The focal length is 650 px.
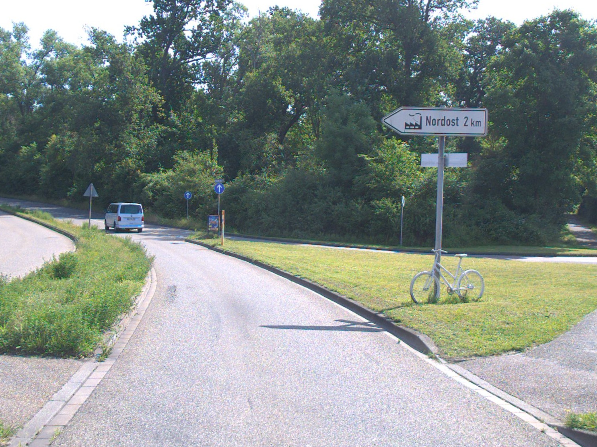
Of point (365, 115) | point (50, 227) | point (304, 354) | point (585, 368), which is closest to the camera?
point (585, 368)

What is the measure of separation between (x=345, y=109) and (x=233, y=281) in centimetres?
3227

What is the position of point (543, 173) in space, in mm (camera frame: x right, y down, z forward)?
(16416, -3196, 44080)

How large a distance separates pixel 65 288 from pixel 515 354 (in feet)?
25.6

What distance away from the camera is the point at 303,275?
19.1 meters

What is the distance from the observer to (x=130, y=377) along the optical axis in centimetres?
677

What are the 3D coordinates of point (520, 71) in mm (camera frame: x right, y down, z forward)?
(15070, -9856, 44593)

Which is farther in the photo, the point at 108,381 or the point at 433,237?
the point at 433,237

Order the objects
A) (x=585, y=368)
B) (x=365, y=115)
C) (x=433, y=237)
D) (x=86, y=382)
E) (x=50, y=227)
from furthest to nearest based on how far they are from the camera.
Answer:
(x=365, y=115), (x=50, y=227), (x=433, y=237), (x=585, y=368), (x=86, y=382)

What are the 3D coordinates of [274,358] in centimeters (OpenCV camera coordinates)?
(-28, 157, 790)

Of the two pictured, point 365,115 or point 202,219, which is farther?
point 202,219

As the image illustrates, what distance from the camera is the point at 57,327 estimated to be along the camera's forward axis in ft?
24.6

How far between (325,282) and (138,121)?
5888 centimetres

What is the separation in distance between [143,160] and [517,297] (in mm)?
56336

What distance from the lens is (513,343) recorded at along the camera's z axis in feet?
28.6

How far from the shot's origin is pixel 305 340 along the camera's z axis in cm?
934

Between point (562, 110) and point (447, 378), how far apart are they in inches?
1672

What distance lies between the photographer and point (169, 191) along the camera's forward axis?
189 feet

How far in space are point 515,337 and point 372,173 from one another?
36.5 meters

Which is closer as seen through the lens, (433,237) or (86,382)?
(86,382)

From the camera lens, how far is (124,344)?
8464mm

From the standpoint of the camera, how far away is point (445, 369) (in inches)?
307

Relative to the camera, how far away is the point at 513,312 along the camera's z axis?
11453 mm
